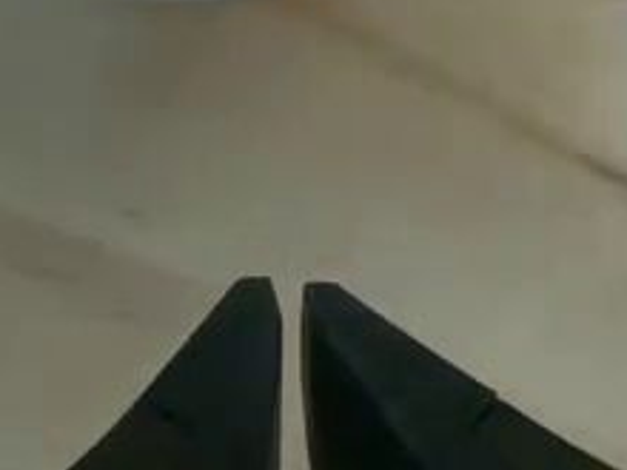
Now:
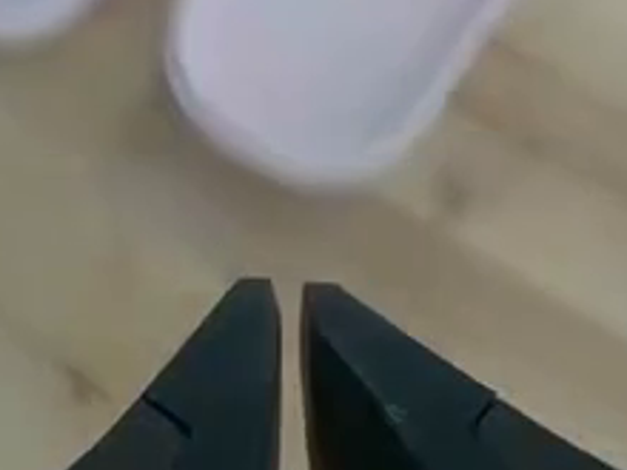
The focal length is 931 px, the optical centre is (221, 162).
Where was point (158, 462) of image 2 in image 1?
on the gripper
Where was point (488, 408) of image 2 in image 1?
on the gripper
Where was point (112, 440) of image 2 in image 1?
on the gripper
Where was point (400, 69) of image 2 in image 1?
out of view
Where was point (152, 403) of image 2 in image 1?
on the gripper
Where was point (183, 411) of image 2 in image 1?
on the gripper
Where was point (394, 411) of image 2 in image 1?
on the gripper
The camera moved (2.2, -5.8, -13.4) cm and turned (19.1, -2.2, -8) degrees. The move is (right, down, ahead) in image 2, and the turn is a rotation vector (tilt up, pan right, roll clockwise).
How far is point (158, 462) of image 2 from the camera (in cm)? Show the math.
In image 1: it moves with the camera, so can't triangulate
Depth ≈ 6.5 cm
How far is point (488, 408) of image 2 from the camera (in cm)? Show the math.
In image 1: it moves with the camera, so can't triangulate
Depth ≈ 7.3 cm
